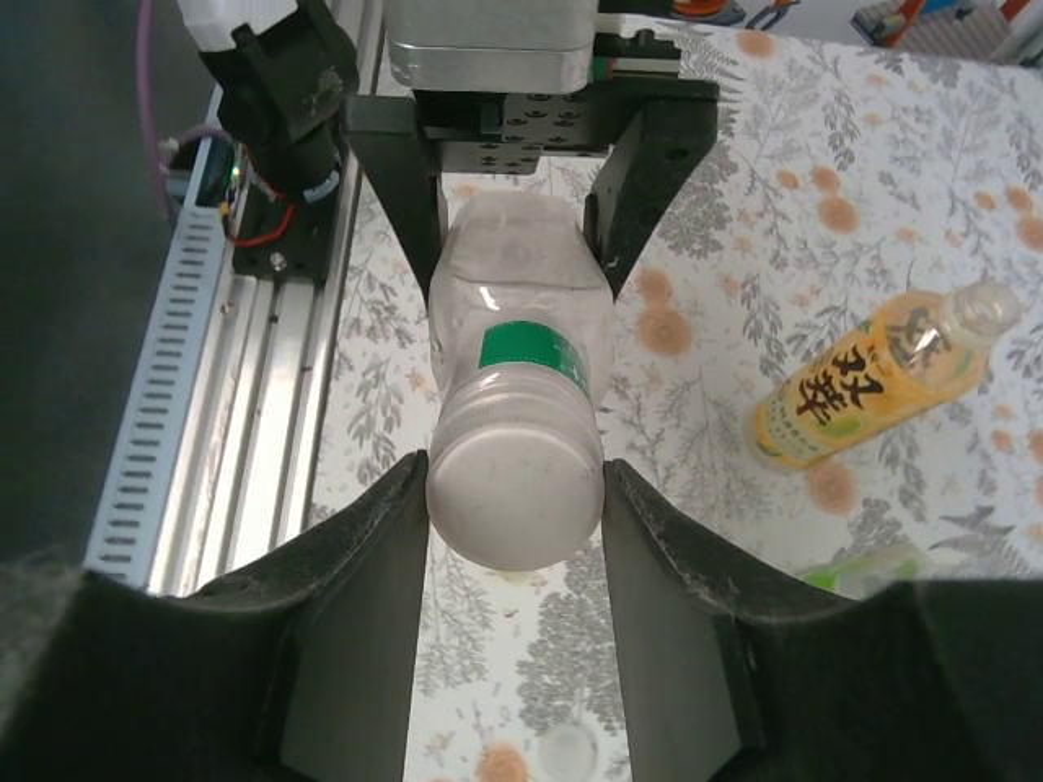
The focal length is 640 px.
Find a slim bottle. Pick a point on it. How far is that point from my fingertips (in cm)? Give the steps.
Where the fingertips would meet: at (517, 471), depth ≈ 14.9 cm
Slim bottle: at (918, 354), depth ≈ 32.4 cm
Ahead = object depth - fingertip depth = 32.4 - 14.9 = 17.5 cm
Right of the fingertips ≈ 20.2 cm
Down from the fingertips ≈ -3.7 cm
Straight-line distance = √(ahead² + right² + down²) = √(17.5² + 20.2² + (-3.7)²) = 27.0 cm
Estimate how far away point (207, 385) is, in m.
0.453
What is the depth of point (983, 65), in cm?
69.6
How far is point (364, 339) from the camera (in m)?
0.481
